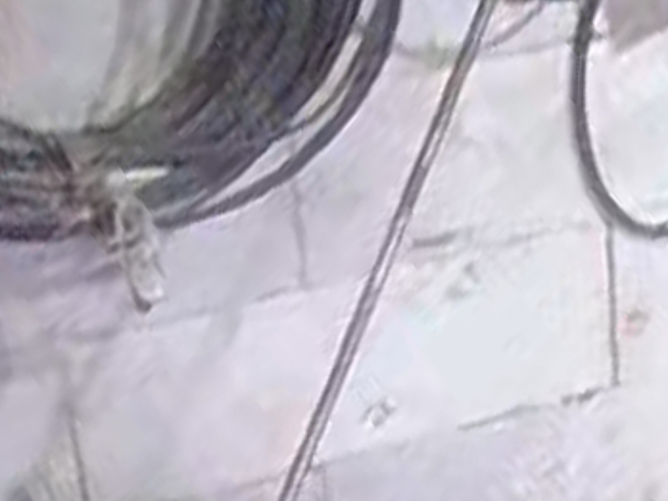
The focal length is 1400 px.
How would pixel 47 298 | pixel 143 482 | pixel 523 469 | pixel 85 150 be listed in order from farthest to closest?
pixel 523 469 > pixel 143 482 > pixel 47 298 > pixel 85 150

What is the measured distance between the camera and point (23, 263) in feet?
3.982

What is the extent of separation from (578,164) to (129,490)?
560 mm

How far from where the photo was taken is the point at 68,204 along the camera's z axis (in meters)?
1.156

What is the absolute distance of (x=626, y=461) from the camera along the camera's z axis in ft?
5.194

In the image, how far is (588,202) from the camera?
4.802ft

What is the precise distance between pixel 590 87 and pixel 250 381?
44.8 cm

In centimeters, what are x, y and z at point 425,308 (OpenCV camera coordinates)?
(9.2, 5.8, 141.5)

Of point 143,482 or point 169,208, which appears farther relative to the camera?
point 143,482

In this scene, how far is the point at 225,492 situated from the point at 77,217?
37.7cm

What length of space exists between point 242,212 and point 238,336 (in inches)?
5.95

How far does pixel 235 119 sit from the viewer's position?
46.97 inches

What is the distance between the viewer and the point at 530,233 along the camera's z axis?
145.1cm

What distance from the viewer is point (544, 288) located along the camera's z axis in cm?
147.8

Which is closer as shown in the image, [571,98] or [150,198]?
[150,198]

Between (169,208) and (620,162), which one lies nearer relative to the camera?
(169,208)

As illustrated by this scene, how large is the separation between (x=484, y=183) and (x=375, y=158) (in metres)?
0.174

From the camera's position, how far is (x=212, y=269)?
1269 millimetres

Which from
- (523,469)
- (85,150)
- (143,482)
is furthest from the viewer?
(523,469)

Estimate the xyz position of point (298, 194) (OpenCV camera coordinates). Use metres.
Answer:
(-0.032, -0.050, 1.249)

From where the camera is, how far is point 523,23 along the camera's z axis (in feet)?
4.442

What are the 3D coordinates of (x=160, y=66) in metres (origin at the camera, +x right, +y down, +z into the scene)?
(-0.155, -0.164, 1.245)

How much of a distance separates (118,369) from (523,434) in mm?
468
